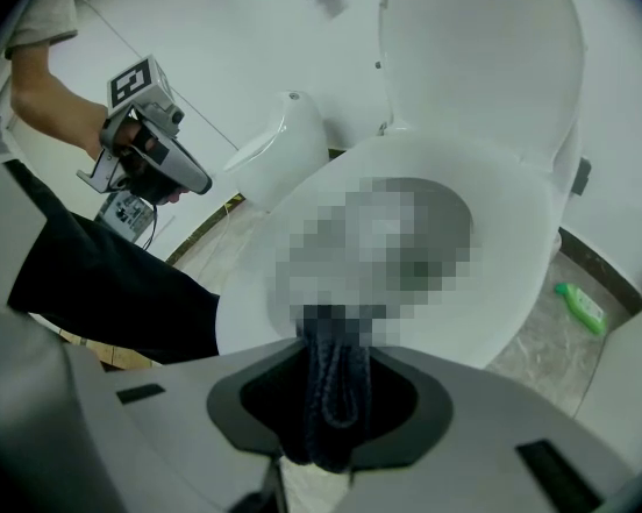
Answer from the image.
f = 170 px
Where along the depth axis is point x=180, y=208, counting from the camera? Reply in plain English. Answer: Around 136.3 cm.
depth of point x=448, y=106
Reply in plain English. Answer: Estimated at 20.2 cm.
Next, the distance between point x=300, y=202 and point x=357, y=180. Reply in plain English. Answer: Just about 10.7 cm.
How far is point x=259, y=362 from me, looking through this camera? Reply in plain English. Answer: Point x=259, y=362 sits about 7.4 cm away.
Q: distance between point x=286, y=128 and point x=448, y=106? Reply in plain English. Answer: Around 78.7 cm, point to point.
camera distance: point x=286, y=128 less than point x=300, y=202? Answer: No.
